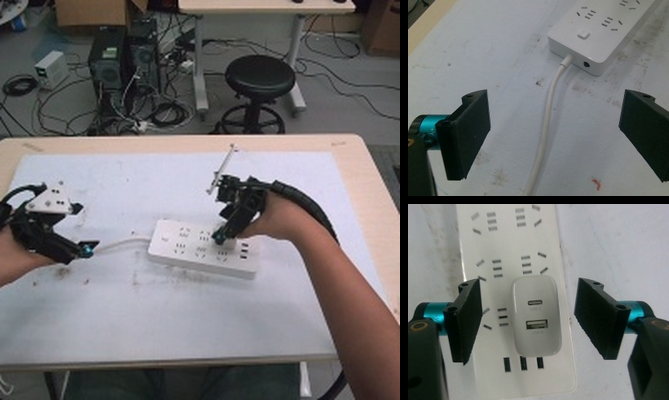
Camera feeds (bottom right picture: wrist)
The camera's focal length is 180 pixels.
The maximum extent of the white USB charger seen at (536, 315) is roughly 6.6 centimeters.
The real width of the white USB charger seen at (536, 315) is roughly 3.9 centimeters.
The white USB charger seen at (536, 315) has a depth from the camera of 14.6 centimeters.
